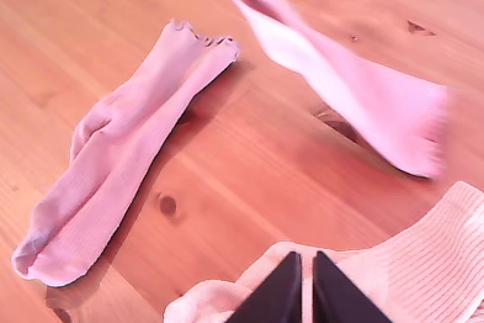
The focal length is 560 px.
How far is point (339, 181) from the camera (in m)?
0.40
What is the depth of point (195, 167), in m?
0.42
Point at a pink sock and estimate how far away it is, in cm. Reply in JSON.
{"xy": [118, 139], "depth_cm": 42.7}
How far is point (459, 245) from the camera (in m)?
0.34
